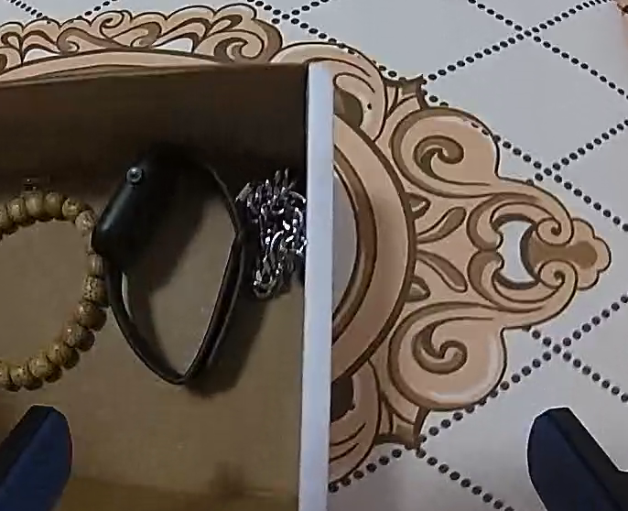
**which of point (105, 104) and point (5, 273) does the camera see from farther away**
point (5, 273)

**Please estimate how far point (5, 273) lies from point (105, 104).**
8.9 cm

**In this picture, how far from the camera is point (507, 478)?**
17.6 cm

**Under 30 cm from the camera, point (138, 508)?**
yes

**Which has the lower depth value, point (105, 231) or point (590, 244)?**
point (105, 231)

